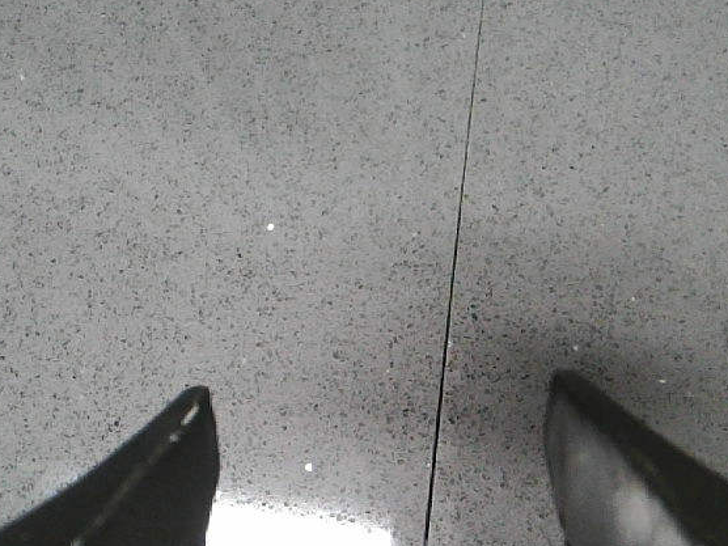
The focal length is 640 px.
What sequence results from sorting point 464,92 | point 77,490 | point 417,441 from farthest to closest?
1. point 464,92
2. point 417,441
3. point 77,490

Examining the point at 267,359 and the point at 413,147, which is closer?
the point at 267,359

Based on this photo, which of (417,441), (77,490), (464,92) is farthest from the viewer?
(464,92)

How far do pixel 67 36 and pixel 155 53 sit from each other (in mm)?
57

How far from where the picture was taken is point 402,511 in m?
0.33

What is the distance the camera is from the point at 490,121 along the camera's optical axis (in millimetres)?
372

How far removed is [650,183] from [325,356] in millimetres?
203

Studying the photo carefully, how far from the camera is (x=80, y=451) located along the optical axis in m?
0.34

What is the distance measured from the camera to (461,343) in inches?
13.46

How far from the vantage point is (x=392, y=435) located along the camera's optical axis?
333 mm

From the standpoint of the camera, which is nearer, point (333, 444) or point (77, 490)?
point (77, 490)

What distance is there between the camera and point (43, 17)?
405 millimetres

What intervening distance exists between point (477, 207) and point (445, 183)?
0.074 feet

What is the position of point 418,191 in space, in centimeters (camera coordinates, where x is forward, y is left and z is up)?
(36.4, -3.1, 4.6)

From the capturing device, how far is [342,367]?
0.34 meters

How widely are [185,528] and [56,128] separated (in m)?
0.35

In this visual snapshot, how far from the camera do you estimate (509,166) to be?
14.33 inches

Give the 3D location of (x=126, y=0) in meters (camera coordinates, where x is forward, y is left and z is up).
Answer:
(0.405, 0.149, 0.171)

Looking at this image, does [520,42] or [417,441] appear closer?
[417,441]

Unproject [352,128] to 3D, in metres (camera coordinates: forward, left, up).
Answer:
(0.375, 0.007, 0.084)

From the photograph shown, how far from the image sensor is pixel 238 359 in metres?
0.35

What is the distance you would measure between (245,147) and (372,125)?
2.97 inches

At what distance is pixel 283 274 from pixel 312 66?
130 mm
